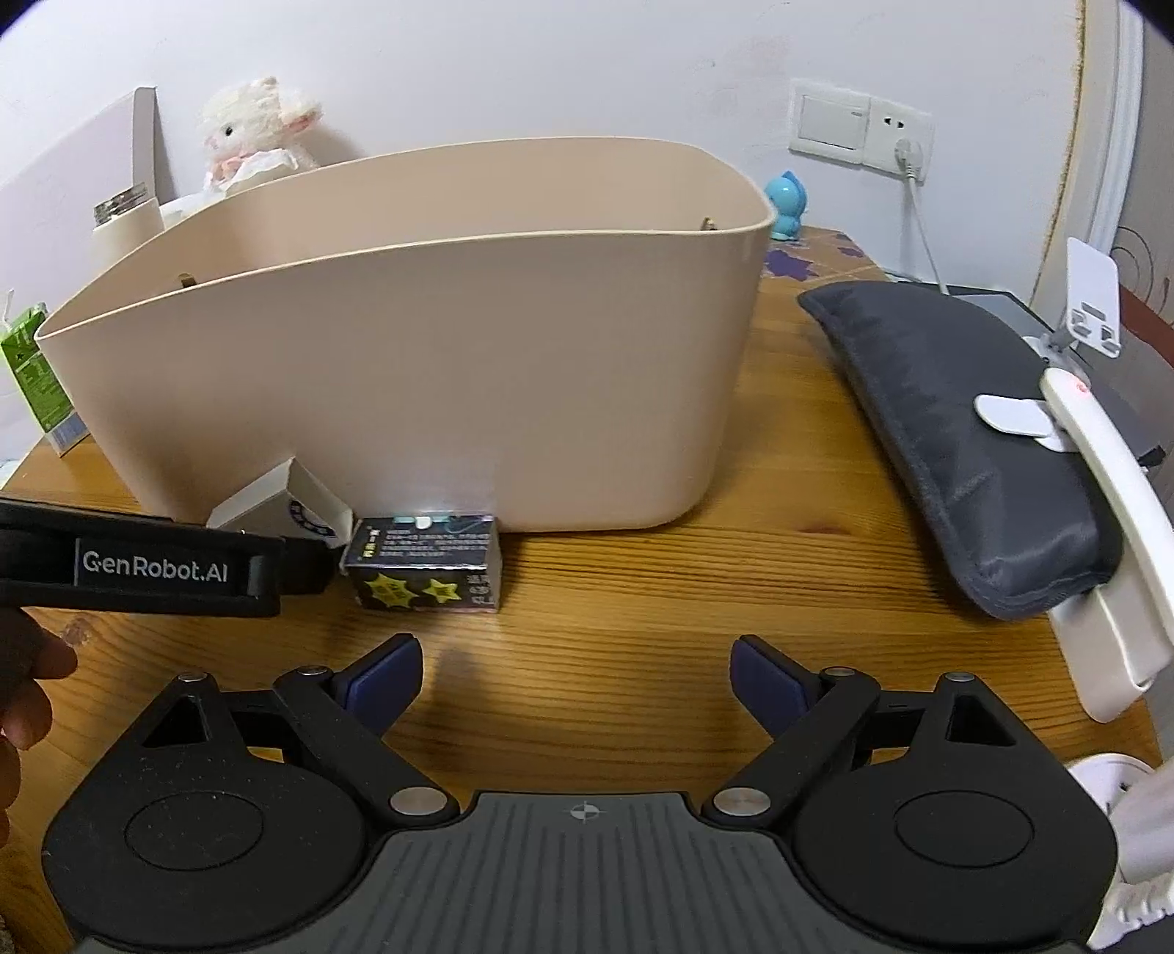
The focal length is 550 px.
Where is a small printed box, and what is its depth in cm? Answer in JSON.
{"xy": [397, 561], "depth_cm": 17.1}
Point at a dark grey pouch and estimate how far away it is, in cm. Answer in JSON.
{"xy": [1025, 528], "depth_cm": 15.2}
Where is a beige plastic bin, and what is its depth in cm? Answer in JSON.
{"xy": [511, 329], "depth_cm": 13.1}
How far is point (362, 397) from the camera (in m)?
0.145
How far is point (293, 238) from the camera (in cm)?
28.2
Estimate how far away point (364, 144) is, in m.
0.484
